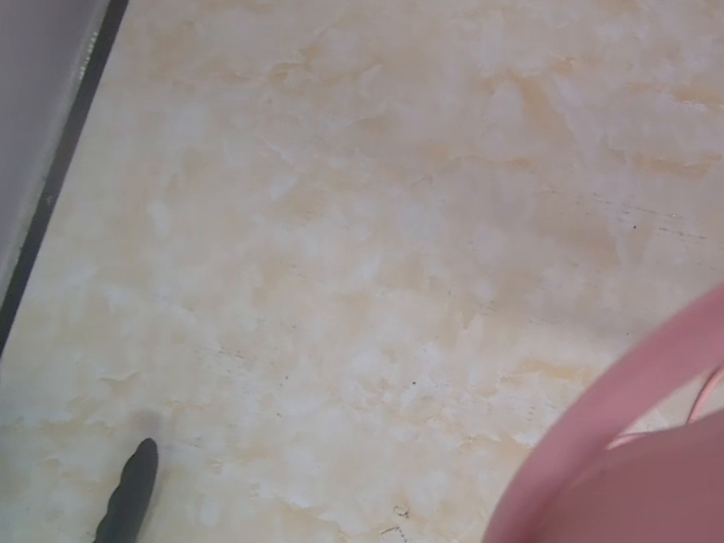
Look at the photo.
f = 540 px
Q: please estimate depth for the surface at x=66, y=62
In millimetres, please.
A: 500 millimeters
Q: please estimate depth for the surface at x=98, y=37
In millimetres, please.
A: 480 millimeters
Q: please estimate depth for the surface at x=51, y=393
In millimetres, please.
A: 407 millimeters
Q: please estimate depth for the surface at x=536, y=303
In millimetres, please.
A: 331 millimeters
